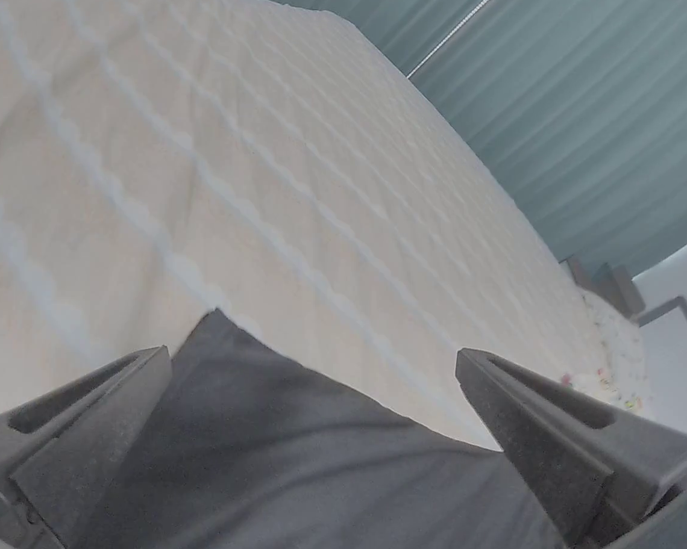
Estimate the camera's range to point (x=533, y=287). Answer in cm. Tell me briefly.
The camera depth at point (x=533, y=287) is 75.2 centimetres.

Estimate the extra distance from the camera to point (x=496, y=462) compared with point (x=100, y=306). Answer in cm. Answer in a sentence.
Along the viewing axis, point (x=496, y=462) lies beyond point (x=100, y=306) by 17.5 centimetres.

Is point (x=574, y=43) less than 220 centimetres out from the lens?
Yes.

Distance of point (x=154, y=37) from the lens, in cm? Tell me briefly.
The depth of point (x=154, y=37) is 25.0 centimetres.

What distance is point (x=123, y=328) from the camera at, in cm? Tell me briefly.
Point (x=123, y=328) is at a depth of 15.4 centimetres.

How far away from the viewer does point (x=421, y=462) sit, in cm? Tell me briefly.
From the lens, point (x=421, y=462) is about 25.3 centimetres away.

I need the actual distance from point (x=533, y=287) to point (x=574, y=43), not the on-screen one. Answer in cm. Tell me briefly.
The distance of point (x=533, y=287) from point (x=574, y=43) is about 110.9 centimetres.

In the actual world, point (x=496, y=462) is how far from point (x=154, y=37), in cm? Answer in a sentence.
Measured in 3D, the distance from point (x=496, y=462) to point (x=154, y=37) is 62.4 centimetres.

